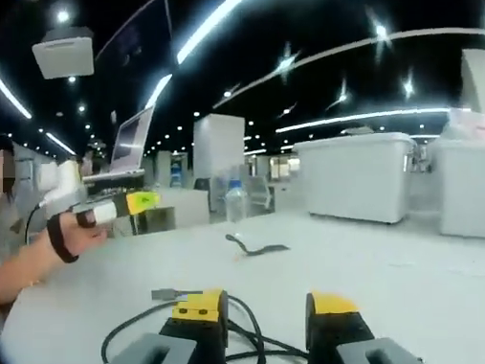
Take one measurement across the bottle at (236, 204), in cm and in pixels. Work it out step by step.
Actual size ≈ 11.0 cm
Edges: (236, 179), (236, 222)
Size in pixels = 222 − 179 = 43 px
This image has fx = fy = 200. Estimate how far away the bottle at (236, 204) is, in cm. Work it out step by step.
Depth = focal length × actual size ÷ size in pixels = 200 × 11.0 ÷ 43 = 51.2 cm
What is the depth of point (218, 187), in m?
4.455
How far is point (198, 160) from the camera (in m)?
4.969
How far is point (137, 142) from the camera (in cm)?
58.0
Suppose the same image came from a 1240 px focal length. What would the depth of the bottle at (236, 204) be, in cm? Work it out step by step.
Depth = focal length × actual size ÷ size in pixels = 1240 × 11.0 ÷ 43 = 317.2 cm
